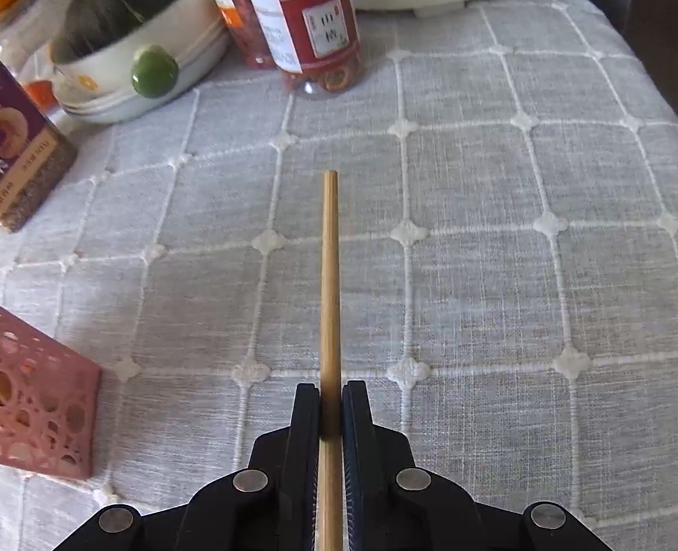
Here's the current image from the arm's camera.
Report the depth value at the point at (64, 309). 0.234 m
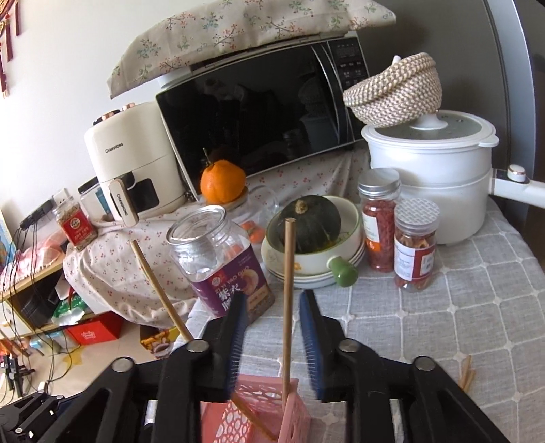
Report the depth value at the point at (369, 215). 0.321 m
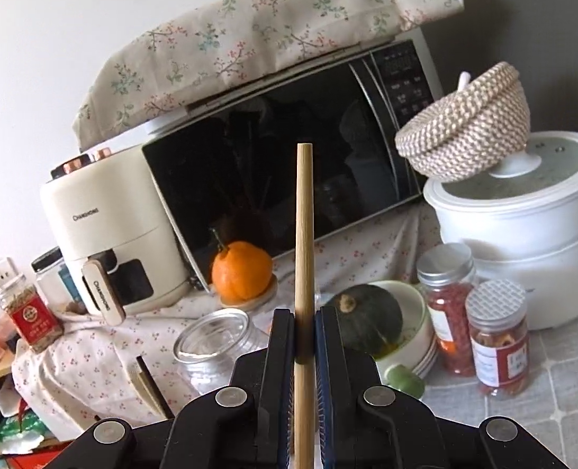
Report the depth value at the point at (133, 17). 0.755 m
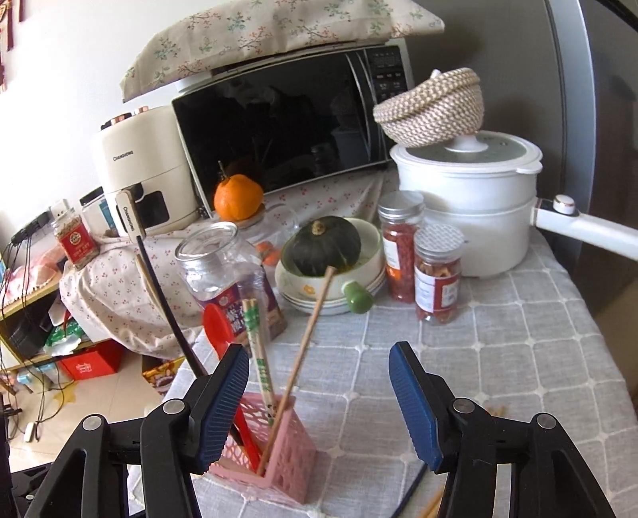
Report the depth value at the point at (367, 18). 0.387 m
